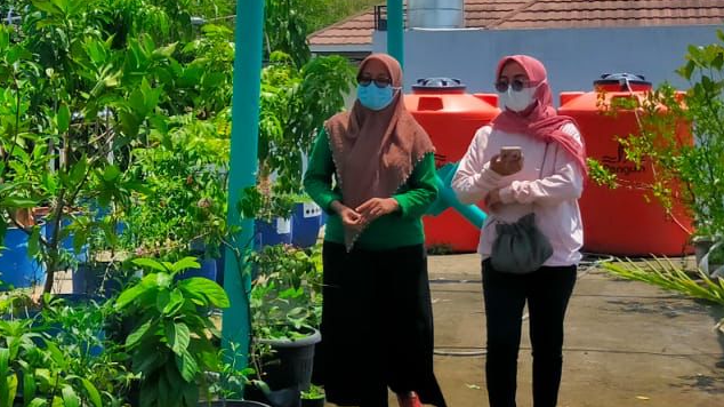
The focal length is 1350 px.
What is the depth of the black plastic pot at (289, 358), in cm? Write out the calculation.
Edges: (260, 363), (315, 363)
True size ≈ 23.7 cm
Size in the image = 315 - 260 = 55 px
Depth = focal length * true size / size in the image = 1350 * 23.7 / 55 = 581.7 cm
